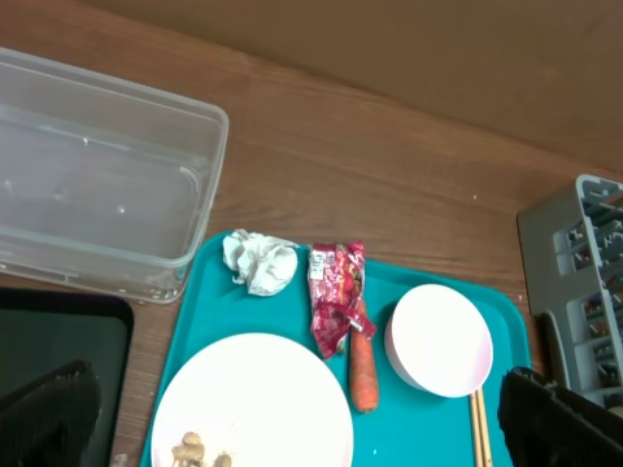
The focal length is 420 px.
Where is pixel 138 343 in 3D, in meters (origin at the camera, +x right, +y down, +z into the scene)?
(-0.172, 0.109, 0.411)

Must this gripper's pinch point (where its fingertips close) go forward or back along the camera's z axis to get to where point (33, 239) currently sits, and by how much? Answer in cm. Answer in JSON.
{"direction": "forward", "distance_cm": 25.2}

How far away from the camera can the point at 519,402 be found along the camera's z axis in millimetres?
89

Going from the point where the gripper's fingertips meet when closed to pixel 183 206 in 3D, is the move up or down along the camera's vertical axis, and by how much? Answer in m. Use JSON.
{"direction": "up", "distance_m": 0.065}

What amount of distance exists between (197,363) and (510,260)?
443 millimetres

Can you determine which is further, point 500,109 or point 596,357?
point 500,109

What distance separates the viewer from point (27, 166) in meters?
0.457

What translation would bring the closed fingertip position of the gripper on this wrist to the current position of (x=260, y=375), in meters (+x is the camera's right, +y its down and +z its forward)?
(-0.048, 0.108, 0.326)

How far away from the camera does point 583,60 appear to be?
1.897ft

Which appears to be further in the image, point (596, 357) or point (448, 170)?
point (448, 170)

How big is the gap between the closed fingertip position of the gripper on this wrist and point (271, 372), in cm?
34.8

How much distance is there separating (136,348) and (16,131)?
291mm

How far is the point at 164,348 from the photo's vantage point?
0.416 metres

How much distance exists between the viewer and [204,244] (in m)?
0.459

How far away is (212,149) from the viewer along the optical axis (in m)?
0.469

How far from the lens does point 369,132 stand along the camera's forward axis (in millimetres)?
629

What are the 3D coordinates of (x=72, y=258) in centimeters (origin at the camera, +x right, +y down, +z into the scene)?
(-21.9, 2.3, 37.7)

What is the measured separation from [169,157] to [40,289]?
20.0cm

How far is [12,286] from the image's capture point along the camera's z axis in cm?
40.3

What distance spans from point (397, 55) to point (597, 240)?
1.312ft

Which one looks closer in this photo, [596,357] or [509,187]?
[596,357]

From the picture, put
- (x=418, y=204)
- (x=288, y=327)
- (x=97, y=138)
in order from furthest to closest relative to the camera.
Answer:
(x=418, y=204)
(x=97, y=138)
(x=288, y=327)

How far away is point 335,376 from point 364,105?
0.408m

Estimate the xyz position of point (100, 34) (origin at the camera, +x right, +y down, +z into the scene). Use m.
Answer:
(-0.294, -0.278, 0.576)

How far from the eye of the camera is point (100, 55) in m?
0.560

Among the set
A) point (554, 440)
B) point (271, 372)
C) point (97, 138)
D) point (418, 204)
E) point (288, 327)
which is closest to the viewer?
point (554, 440)

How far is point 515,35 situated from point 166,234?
1.688 feet
